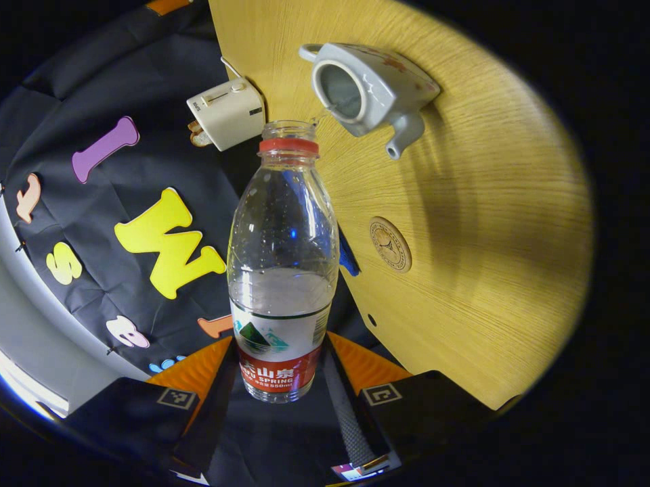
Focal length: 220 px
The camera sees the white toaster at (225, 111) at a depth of 0.308 m.
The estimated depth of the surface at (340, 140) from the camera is 0.289 m.
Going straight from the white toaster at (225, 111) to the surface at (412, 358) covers 0.776 m.
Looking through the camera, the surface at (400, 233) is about 0.299 m away.
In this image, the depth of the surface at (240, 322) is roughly 0.102 m.
